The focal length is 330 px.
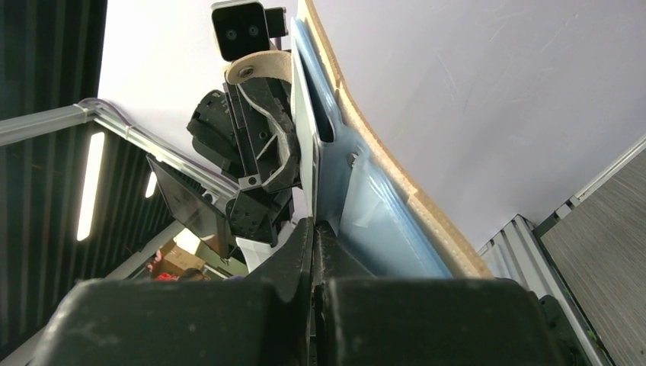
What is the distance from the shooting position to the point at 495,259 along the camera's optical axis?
2.049ft

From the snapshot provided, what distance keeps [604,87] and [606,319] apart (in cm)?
36.0

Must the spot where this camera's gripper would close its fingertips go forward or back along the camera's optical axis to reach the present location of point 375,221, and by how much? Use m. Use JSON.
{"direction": "back", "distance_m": 0.044}

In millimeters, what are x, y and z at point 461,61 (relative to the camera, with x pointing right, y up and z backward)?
(240, 212, -553)

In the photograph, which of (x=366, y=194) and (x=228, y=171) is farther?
(x=228, y=171)

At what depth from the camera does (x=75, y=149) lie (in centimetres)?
247.4

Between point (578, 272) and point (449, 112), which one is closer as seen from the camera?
point (578, 272)

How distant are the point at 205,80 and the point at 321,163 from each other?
635 mm

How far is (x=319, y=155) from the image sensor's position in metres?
0.118

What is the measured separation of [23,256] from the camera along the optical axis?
8.277 ft

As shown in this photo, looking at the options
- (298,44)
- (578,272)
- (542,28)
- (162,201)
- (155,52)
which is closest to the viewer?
(298,44)

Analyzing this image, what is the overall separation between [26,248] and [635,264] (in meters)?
3.390

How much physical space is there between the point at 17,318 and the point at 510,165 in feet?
12.728

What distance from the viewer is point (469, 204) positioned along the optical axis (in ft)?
2.166

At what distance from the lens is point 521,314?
32 mm

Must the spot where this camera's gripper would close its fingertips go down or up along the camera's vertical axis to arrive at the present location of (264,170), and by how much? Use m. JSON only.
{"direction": "up", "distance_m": 0.030}

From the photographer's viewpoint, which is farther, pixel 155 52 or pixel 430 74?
pixel 155 52

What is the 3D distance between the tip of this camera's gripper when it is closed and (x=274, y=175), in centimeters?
8.2

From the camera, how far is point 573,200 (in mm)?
555

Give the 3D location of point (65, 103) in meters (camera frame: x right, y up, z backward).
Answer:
(-1.682, 0.556, -2.160)

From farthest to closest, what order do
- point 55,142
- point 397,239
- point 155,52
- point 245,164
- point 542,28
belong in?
point 55,142
point 155,52
point 542,28
point 245,164
point 397,239

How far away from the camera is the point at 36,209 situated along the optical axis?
7.885 ft

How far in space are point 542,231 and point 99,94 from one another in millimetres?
972

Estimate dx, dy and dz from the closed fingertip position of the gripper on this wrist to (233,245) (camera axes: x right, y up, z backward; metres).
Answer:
(-0.195, -0.116, -0.614)

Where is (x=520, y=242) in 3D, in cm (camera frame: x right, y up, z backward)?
(36.5, -9.9, -59.2)

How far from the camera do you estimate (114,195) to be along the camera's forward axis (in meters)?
3.261

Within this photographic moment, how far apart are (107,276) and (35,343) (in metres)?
0.930
